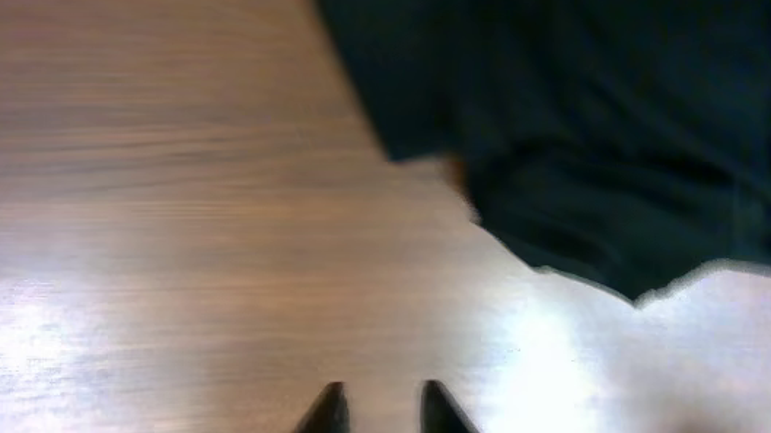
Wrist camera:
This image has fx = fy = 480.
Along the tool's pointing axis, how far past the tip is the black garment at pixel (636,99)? 17.7 centimeters.
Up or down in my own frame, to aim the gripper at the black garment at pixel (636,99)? Up.
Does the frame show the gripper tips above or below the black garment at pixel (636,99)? Below.
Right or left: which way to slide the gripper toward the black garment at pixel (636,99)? Right.
